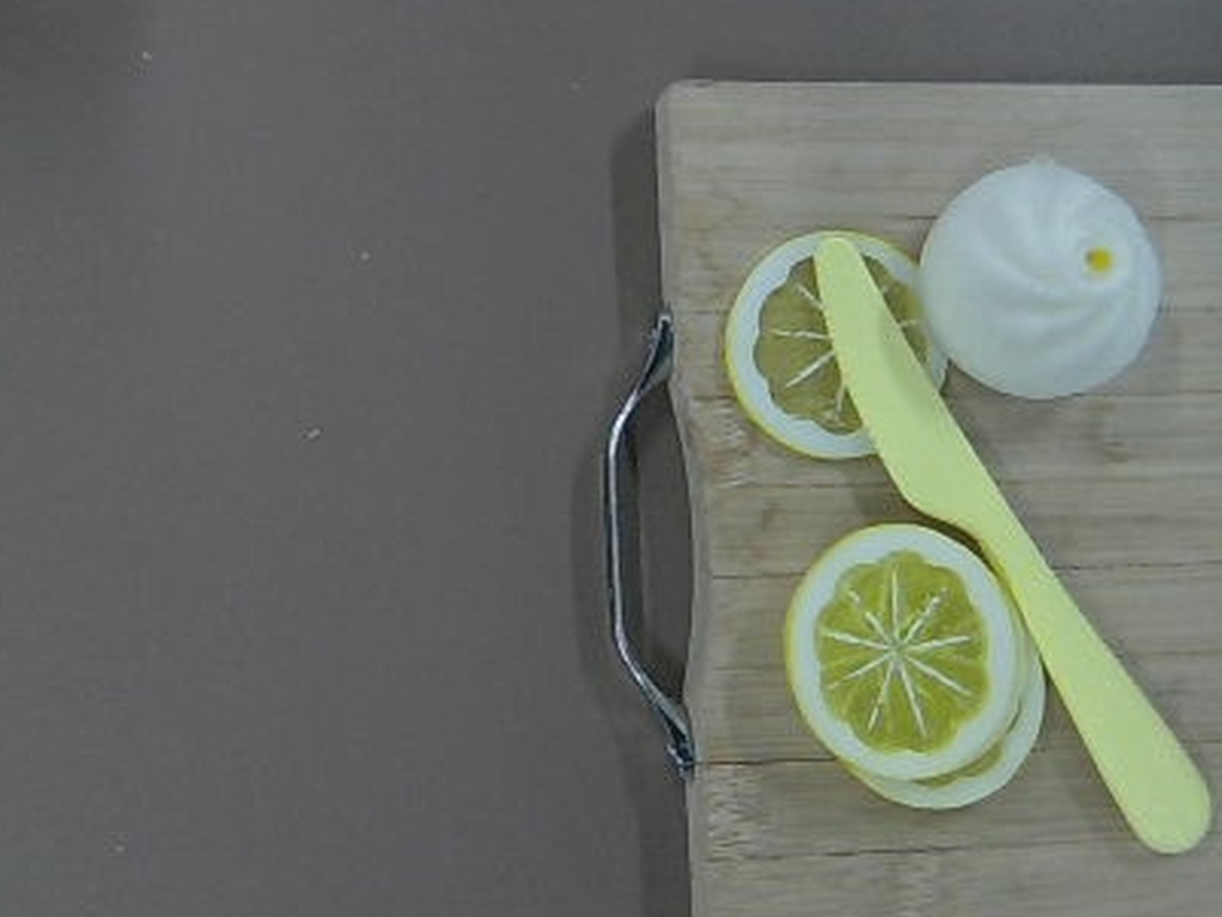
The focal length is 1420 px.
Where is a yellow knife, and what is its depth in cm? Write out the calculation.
Pixel: (1153, 781)
Edge pixels: (817, 276), (1191, 846)
Size in pixels = √((1191 - 817)² + (846 - 276)²) = 682 px
Physical size ≈ 16.8 cm
Depth = focal length × physical size / size in pixels = 1420 × 16.8 / 682 = 35.0 cm
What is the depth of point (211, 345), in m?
0.363
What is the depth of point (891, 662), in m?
0.339
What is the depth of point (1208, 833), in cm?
35.7
